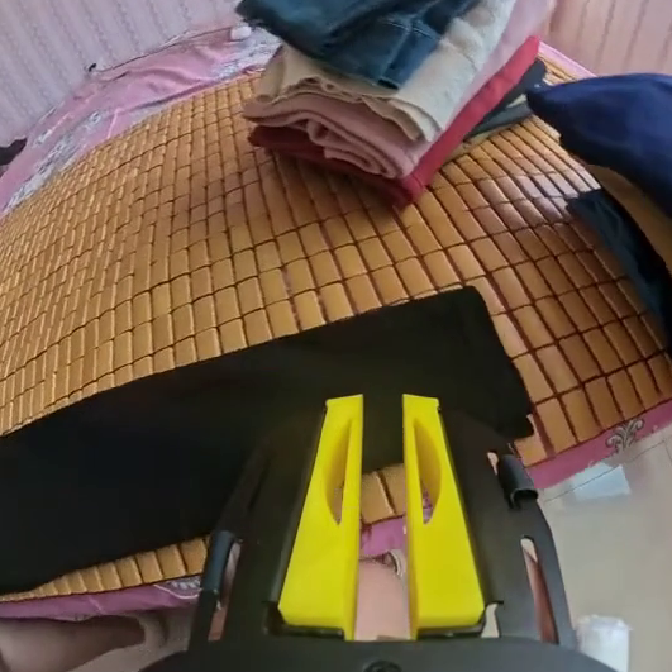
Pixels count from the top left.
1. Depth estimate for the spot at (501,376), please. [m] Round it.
The distance between the lens and the spot at (501,376) is 0.29 metres.
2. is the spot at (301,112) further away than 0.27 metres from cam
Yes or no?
Yes.
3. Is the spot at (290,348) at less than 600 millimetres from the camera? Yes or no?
Yes.
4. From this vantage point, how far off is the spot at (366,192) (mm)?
The spot at (366,192) sits 438 millimetres from the camera.
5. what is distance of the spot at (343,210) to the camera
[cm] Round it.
Looking through the camera, the spot at (343,210) is about 43 centimetres away.
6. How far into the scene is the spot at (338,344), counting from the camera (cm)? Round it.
The depth of the spot at (338,344) is 33 centimetres.
